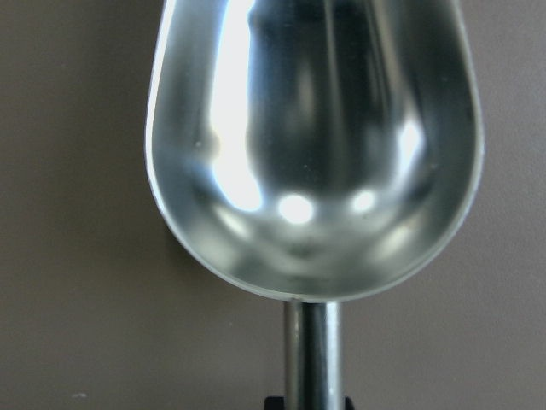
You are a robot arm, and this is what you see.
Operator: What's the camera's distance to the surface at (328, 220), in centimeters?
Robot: 12.8 cm
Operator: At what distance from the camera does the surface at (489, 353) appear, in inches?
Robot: 6.5 in
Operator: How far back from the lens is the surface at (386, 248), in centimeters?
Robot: 12.5 cm
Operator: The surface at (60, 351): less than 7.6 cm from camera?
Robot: Nope
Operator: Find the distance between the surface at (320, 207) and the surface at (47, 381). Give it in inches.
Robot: 5.8 in
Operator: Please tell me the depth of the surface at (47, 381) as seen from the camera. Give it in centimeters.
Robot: 17.5 cm
